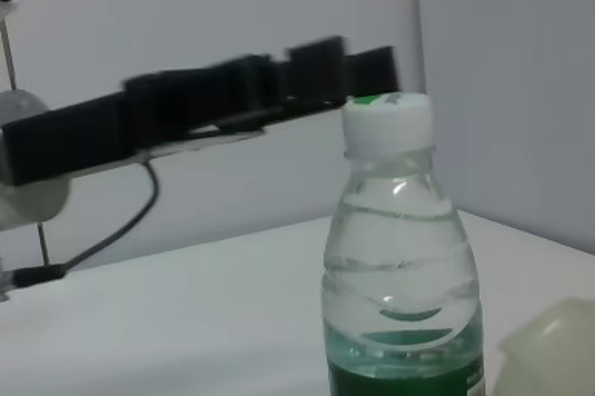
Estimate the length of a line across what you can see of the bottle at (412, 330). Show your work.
True size ≈ 5.7 cm
Edge pixels: (326, 337), (481, 326)
Size in pixels = sqrt((481 - 326)^2 + (337 - 326)^2) = 155 px
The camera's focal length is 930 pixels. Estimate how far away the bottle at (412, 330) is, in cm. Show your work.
Depth = focal length * true size / size in pixels = 930 * 5.7 / 155 = 34.2 cm
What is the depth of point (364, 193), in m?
0.339
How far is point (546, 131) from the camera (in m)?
0.711
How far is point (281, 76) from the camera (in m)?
0.342
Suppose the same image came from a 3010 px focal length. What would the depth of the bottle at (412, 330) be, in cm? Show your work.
Depth = focal length * true size / size in pixels = 3010 * 5.7 / 155 = 110.7 cm
